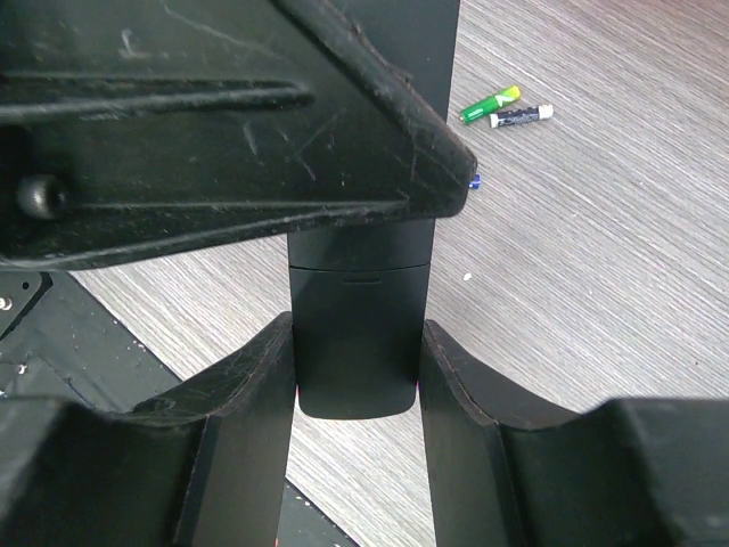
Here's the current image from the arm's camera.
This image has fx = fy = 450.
measured depth of the point at (180, 372) (centimetres) ... 32.9
proximity winner the point at (219, 527) vs the point at (466, 263) ... point at (219, 527)
the point at (640, 201) depth (from camera) (centimetres) ... 29.7
the point at (682, 260) depth (from camera) (centimetres) ... 29.0
